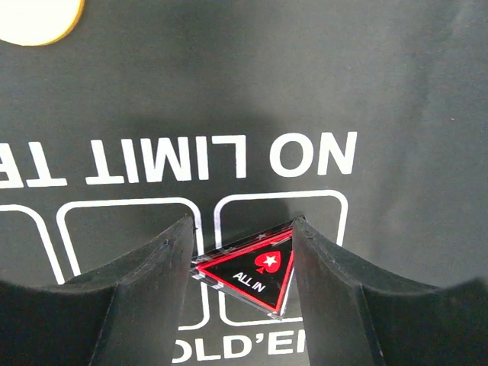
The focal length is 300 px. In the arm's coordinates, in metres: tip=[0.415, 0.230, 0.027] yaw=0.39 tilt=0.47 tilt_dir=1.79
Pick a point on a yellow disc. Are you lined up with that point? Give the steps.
Yellow disc: at (38, 18)
Going straight down, the gripper lands at: (240, 216)
Gap right in the image ≈ -0.075 m
Gap up in the image ≈ 0.091 m
Image right, in the arm's axes = (cos(yaw), sin(yaw)) = (cos(0.39), sin(0.39)) = (0.925, 0.380)
Image up, in the arm's axes = (-sin(yaw), cos(yaw)) = (-0.380, 0.925)
Move = gap right × image right + gap up × image up = -0.075 × (0.925, 0.380) + 0.091 × (-0.380, 0.925) = (-0.104, 0.056) m
New position = tip + move = (0.415, 0.230) + (-0.104, 0.056) = (0.311, 0.286) m
Distance to move = √((-0.104)² + 0.056²) = 0.118 m
Lined up (within 0.02 m)? 0.118 ≥ 0.02, so no
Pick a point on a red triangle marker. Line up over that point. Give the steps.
Red triangle marker: at (255, 270)
Going straight down, the gripper lands at: (240, 216)
Gap right in the image ≈ 0.009 m
Gap up in the image ≈ -0.031 m
Image right, in the arm's axes = (cos(yaw), sin(yaw)) = (cos(0.39), sin(0.39)) = (0.925, 0.380)
Image up, in the arm's axes = (-sin(yaw), cos(yaw)) = (-0.380, 0.925)
Move = gap right × image right + gap up × image up = 0.009 × (0.925, 0.380) + (-0.031) × (-0.380, 0.925) = (0.020, -0.025) m
New position = tip + move = (0.415, 0.230) + (0.020, -0.025) = (0.435, 0.205) m
Distance to move = √(0.020² + (-0.025)²) = 0.032 m
Lined up already (within 0.02 m)? 0.032 ≥ 0.02, so no
